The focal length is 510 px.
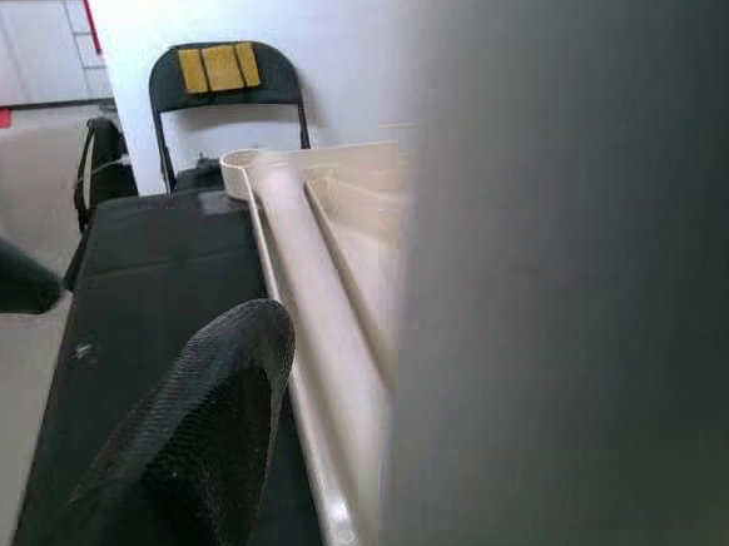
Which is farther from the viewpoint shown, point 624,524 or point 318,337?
point 318,337

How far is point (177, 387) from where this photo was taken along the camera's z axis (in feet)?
0.230

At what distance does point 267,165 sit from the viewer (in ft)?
1.499

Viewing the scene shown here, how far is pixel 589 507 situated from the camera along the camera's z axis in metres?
0.064

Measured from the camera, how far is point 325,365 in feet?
0.785

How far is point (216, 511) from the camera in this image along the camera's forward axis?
0.063 metres

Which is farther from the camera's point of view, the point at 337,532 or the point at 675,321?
the point at 337,532

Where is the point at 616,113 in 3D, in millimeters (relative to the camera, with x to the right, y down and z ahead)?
(39, -25, 76)

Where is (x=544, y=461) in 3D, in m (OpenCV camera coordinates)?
(0.029, 0.030, 0.081)

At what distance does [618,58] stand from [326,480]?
0.165m

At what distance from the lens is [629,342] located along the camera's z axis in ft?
0.215

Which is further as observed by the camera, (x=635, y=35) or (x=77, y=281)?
(x=77, y=281)

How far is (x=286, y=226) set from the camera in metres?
0.373

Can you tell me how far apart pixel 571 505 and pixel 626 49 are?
68 mm

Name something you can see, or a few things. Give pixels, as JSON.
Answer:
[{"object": "black folding chair", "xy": [228, 88]}]

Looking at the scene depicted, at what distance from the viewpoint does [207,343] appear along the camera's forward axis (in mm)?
80

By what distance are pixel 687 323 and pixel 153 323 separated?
325 mm

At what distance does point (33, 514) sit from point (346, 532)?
5.51 inches
